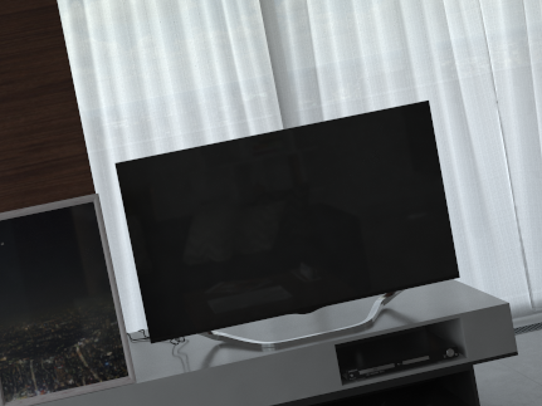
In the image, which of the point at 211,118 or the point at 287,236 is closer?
the point at 287,236

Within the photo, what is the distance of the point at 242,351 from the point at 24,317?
0.83 meters

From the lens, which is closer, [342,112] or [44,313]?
[44,313]

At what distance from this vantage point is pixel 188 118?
217 inches

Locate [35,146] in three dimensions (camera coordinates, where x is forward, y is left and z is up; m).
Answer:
(3.92, 0.84, 0.20)

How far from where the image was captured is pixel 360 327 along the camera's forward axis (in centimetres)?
425

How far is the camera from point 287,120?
5.59m

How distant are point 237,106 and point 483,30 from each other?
1316 millimetres

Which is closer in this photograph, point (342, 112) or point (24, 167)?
point (24, 167)

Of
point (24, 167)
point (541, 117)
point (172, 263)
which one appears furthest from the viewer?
point (541, 117)

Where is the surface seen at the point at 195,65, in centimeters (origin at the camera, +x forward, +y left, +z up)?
(555, 38, 69)

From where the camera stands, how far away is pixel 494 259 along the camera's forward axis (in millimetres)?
5845

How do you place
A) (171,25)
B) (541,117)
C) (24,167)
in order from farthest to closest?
(541,117) > (171,25) > (24,167)

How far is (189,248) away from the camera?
4.21 metres

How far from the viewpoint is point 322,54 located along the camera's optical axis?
5.62 m

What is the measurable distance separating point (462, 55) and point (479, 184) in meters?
0.66

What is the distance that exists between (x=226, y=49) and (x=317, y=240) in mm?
1541

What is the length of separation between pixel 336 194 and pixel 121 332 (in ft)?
3.23

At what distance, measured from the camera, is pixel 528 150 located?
5.85m

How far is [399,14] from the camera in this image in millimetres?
5621

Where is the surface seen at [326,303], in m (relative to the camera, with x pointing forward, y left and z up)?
(4.33, -0.21, -0.39)

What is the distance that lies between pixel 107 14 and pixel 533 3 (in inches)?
85.1

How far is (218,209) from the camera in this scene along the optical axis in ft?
13.9
